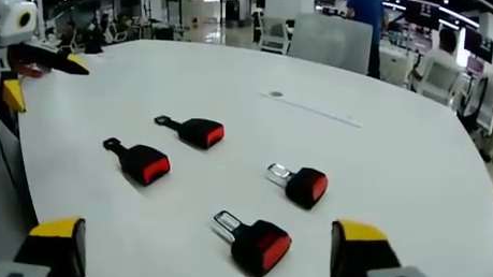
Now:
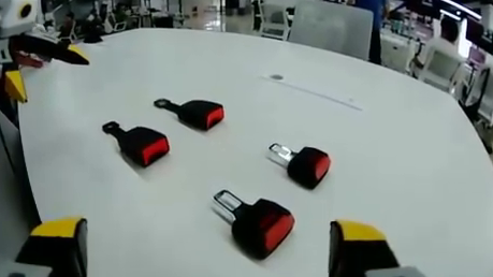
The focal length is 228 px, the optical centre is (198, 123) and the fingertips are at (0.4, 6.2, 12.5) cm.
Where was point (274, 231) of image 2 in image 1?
[271, 251]
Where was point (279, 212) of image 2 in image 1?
[277, 232]
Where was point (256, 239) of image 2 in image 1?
[254, 259]
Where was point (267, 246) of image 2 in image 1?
[265, 266]
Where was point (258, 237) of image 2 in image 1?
[256, 257]
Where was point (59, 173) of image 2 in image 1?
[60, 188]
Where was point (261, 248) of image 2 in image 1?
[259, 267]
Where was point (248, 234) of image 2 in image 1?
[246, 254]
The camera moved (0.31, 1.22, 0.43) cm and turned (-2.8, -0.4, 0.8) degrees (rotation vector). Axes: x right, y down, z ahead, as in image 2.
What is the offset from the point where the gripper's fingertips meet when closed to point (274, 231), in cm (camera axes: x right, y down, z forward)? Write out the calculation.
Same point in image 1: (271, 251)
Lens distortion: too large to triangulate
Depth ≈ 17.6 cm
Right of the camera ≈ 6.6 cm
Down from the camera ≈ 9.5 cm
Offset = (right, down, depth) - fingertips = (6.6, 9.5, 17.6) - (0.4, 6.2, 12.5) = (6.2, 3.3, 5.1) cm
If I closed now, would that point be between the fingertips? no
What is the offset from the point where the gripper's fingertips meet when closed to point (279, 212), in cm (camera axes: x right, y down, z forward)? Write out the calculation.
Same point in image 1: (277, 232)
Lens distortion: too large to triangulate
Depth ≈ 18.9 cm
Right of the camera ≈ 7.4 cm
Down from the camera ≈ 8.2 cm
Offset = (right, down, depth) - fingertips = (7.4, 8.2, 18.9) - (0.4, 6.2, 12.5) = (7.0, 2.0, 6.4) cm
If I closed now, would that point be between the fingertips? no
